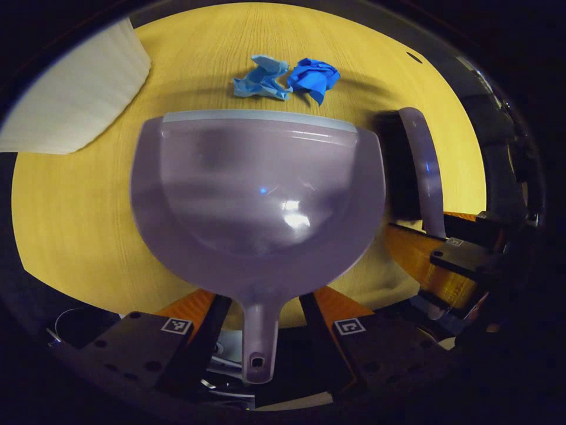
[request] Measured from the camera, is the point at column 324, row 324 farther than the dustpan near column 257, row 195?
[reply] no
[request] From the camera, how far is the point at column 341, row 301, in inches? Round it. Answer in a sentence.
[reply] The depth of the point at column 341, row 301 is 4 inches.
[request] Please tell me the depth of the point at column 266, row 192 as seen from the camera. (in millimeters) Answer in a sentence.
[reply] The point at column 266, row 192 is at a depth of 166 millimeters.
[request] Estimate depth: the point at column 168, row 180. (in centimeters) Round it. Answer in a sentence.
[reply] The camera is separated from the point at column 168, row 180 by 15 centimeters.
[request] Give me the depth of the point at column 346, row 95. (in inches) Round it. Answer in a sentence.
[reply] The depth of the point at column 346, row 95 is 8 inches.
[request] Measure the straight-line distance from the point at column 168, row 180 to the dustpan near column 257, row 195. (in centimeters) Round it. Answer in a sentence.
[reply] The straight-line distance between the point at column 168, row 180 and the dustpan near column 257, row 195 is 8 centimeters.
